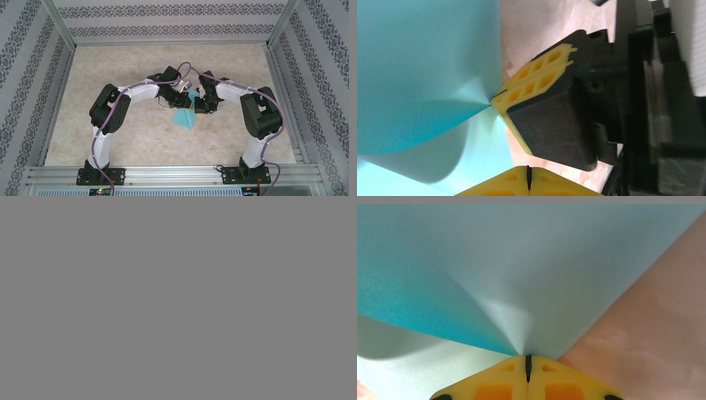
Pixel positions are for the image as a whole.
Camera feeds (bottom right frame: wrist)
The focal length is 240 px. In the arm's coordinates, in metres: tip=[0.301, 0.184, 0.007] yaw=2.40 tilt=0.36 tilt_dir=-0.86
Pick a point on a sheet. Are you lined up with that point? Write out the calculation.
Sheet: pixel (527, 219)
Where the gripper would land: (530, 366)
Gap right in the picture ~ 0.000 m
Gap up in the picture ~ 0.057 m
Picture right, in the arm's axes = (cos(yaw), sin(yaw)) = (cos(2.40), sin(2.40)) = (-0.737, 0.675)
Picture up, in the arm's axes = (-sin(yaw), cos(yaw)) = (-0.675, -0.737)
Move = gap right * picture right + gap up * picture up = 0.000 * (-0.737, 0.675) + 0.057 * (-0.675, -0.737) = (-0.038, -0.042) m
New position = tip + move = (0.301, 0.184) + (-0.038, -0.042) = (0.263, 0.142) m
Distance to move = sqrt((-0.038)**2 + (-0.042)**2) = 0.057 m
Lined up (within 0.02 m)? 0.057 >= 0.02, so no
